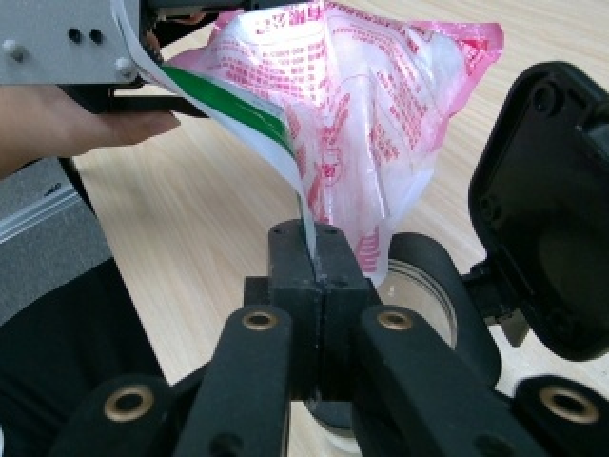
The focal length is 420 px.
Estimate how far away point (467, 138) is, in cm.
31.6
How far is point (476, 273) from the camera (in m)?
0.166
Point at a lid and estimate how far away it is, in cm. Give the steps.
Location: (569, 189)
Opposite edges: (569, 65), (569, 357)
Size in the image = 357 - 65 = 292 px
Actual size ≈ 8.6 cm
Distance = focal length × actual size / size in the image = 420 × 8.6 / 292 = 12.4 cm
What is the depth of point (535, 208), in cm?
13.4
